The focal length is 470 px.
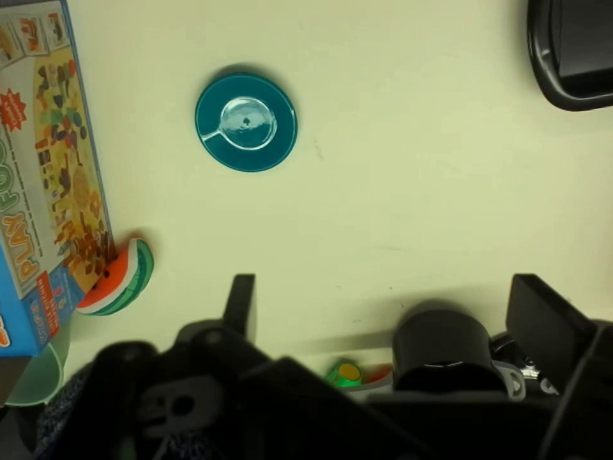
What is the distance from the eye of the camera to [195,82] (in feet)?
1.449

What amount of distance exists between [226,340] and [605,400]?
0.079 metres

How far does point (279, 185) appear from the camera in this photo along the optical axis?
0.487 m

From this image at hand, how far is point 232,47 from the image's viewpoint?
1.386 feet

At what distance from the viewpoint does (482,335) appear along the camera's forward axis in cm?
51.1

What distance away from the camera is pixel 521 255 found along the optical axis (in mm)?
506

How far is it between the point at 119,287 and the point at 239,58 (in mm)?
281

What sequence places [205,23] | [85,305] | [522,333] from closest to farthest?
[522,333] → [205,23] → [85,305]

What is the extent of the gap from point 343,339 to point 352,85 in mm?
315

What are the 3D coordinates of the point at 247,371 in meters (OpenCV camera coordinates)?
(-0.012, 0.029, 0.097)

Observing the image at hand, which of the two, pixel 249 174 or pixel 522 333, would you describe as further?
pixel 249 174

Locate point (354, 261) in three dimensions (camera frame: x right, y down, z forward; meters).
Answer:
(0.054, 0.035, 0.528)

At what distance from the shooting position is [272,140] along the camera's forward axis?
455 mm

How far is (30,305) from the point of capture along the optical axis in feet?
1.307

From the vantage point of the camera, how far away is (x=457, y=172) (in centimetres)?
46.3

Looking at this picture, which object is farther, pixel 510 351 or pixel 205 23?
pixel 510 351

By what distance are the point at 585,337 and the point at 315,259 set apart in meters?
0.411

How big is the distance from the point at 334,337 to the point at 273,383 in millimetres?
512

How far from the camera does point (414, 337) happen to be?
517mm

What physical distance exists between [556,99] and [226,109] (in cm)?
28.7

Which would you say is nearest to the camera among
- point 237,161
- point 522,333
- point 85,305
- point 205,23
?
point 522,333

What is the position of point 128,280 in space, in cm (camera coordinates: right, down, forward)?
(-19.9, 5.6, 51.8)

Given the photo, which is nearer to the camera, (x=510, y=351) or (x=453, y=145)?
(x=453, y=145)
